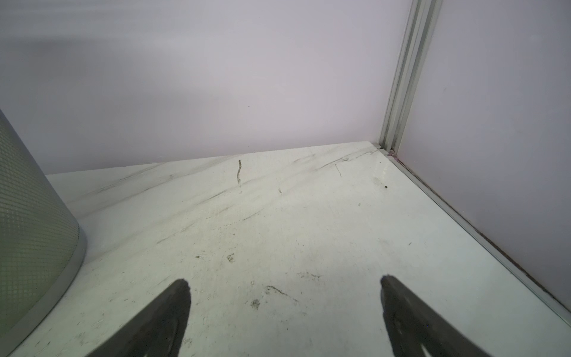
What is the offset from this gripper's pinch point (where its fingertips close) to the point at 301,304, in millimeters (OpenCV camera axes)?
(18, 63, 90)

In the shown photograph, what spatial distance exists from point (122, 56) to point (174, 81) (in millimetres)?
77

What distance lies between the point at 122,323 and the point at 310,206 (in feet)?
0.73

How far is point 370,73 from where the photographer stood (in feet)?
1.26

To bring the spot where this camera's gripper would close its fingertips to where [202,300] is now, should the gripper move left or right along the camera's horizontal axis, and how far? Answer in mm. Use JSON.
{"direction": "left", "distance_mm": 74}

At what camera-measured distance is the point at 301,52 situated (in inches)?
13.72

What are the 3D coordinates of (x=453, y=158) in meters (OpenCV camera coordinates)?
(0.277, -0.022, 0.325)

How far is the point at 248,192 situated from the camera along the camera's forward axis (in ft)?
1.02

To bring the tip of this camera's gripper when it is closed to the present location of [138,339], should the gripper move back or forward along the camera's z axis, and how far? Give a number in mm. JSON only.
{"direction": "back", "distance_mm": 30}

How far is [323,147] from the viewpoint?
1.362 ft

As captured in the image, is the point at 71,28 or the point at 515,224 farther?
the point at 71,28

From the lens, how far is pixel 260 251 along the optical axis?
0.23 m

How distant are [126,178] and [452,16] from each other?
1.897ft

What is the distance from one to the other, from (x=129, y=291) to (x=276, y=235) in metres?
0.16

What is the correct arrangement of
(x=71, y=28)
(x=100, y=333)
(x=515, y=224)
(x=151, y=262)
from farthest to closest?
(x=71, y=28) → (x=515, y=224) → (x=151, y=262) → (x=100, y=333)

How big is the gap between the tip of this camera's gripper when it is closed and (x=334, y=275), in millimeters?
132

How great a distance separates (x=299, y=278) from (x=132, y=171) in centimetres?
35.1

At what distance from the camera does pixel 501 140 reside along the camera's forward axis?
0.26 metres

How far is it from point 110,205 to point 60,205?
8.6 centimetres

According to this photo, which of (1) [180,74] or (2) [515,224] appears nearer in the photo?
(2) [515,224]

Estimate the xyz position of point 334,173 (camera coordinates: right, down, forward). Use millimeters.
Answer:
(88, 1, 344)

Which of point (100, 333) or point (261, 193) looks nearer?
point (100, 333)

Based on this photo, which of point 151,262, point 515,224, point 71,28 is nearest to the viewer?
point 151,262

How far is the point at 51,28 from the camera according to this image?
287 mm

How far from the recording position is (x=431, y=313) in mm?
68

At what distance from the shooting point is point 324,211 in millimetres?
274

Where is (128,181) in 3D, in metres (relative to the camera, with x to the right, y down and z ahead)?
(-0.264, 0.014, 0.343)
